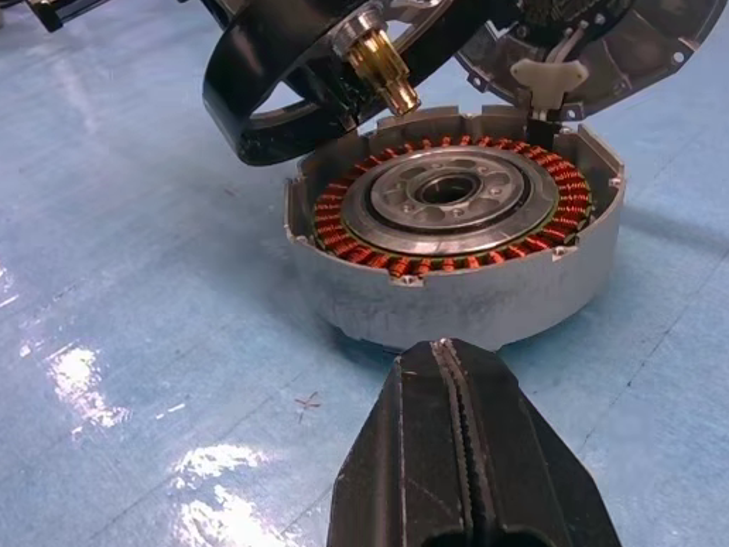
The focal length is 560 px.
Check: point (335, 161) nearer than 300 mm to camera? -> Yes
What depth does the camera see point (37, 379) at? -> 174 mm
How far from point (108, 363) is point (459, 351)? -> 128 mm
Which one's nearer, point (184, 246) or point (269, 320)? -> Point (269, 320)
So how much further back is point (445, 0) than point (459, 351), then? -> 75 mm
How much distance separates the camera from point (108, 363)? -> 174 mm
